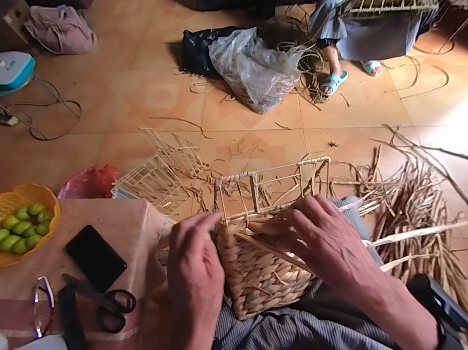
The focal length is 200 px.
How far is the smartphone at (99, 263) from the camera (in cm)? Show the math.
Edges: (74, 236), (115, 281)
True size parallel to the image plane ≈ 14.8 cm
Size in pixels = √((115 - 74)² + (281 - 236)²) = 61 px
Distance = focal length × true size / size in pixels = 200 × 14.8 / 61 = 48.5 cm
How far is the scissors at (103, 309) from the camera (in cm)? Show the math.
Edges: (62, 277), (136, 298)
True size parallel to the image plane ≈ 17.1 cm
Size in pixels = √((136 - 62)² + (298 - 277)²) = 77 px
Distance = focal length × true size / size in pixels = 200 × 17.1 / 77 = 44.4 cm
